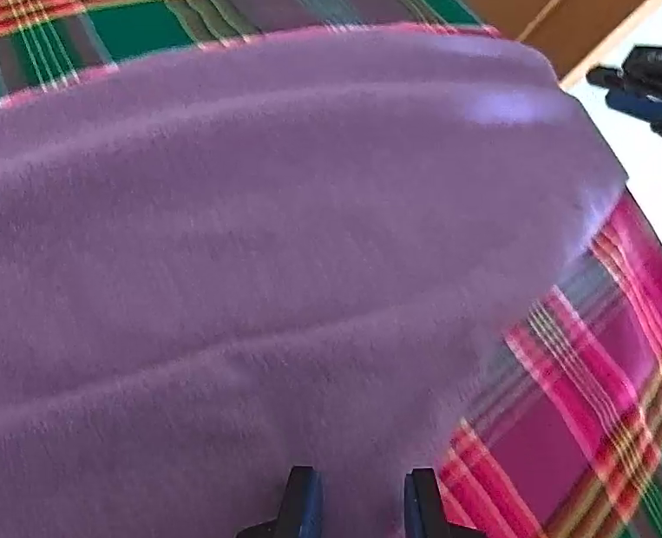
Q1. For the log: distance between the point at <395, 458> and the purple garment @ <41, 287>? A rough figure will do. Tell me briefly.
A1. 10 cm or so.

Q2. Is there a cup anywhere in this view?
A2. No, no cup in view.

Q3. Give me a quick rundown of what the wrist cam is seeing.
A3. A large piece of soft purple fabric is spread over a plaid cloth in pink, green and other colors. The two dark gripper fingers show at the bottom edge. At the upper right there's a black object against a white area, with a brown wood-like surface near the top.

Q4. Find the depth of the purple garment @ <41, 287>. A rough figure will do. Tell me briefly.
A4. It's about 12 cm away.

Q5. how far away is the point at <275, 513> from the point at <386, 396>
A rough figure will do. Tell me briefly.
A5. They're about 5 cm apart.

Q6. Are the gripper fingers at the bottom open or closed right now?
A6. They're open, with a clear gap between them.

